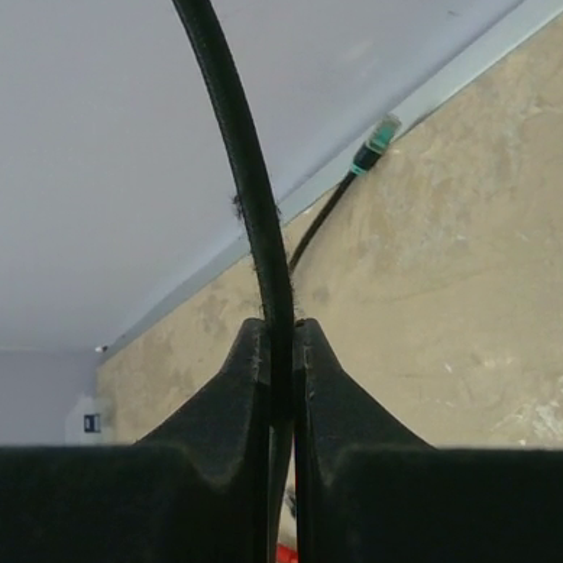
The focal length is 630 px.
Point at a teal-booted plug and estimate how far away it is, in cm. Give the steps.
Location: (381, 138)
Edges: (354, 174), (395, 118)
Size in pixels = √((395 - 354)² + (174 - 118)²) = 69 px
True size ≈ 4.6 cm
Distance from the camera = focal length · true size / size in pixels = 630 · 4.6 / 69 = 42.0 cm
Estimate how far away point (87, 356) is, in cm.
109.4
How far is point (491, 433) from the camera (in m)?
0.307
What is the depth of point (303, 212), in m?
0.488
